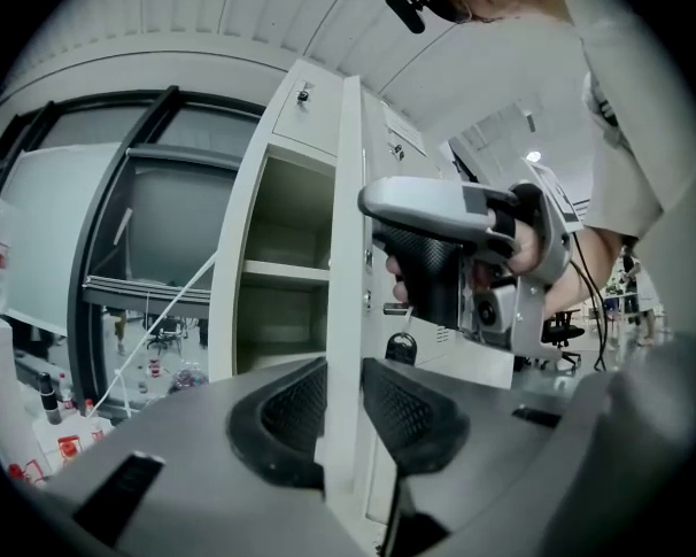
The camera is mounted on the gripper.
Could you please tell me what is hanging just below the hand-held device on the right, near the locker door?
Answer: A key with a black head
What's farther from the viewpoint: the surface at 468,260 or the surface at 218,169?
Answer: The surface at 218,169.
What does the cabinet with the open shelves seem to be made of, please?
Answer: Painted metal
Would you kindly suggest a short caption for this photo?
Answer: Gripper holding an open locker door
